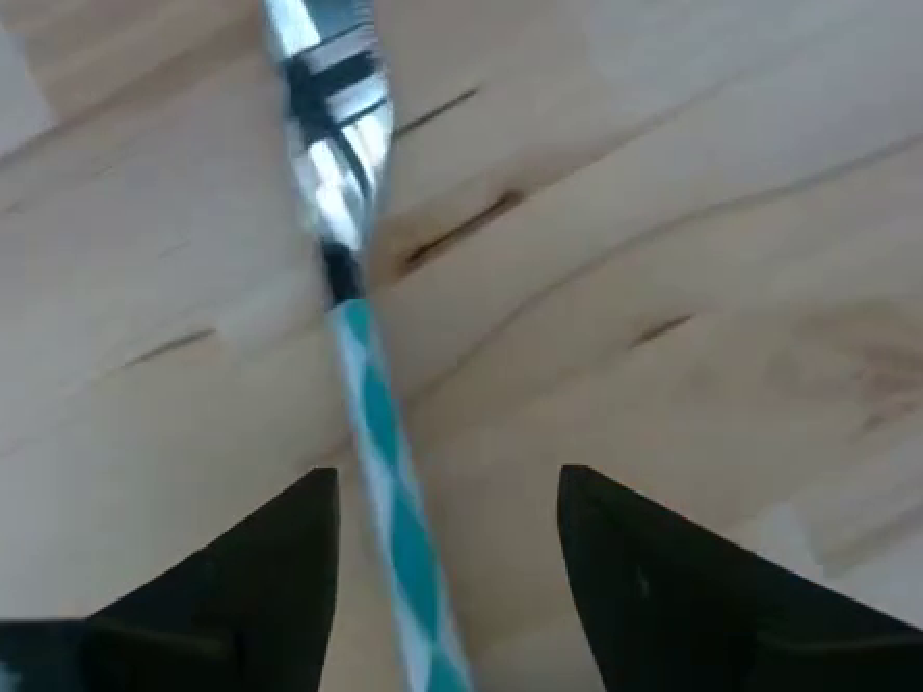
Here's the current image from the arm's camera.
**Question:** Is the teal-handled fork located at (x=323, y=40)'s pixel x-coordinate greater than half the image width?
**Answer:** no

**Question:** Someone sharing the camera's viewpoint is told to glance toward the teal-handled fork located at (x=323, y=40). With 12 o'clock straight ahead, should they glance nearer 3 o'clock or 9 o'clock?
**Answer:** 9 o'clock

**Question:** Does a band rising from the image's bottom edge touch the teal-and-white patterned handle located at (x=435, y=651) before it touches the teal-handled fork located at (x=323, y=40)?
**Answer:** yes

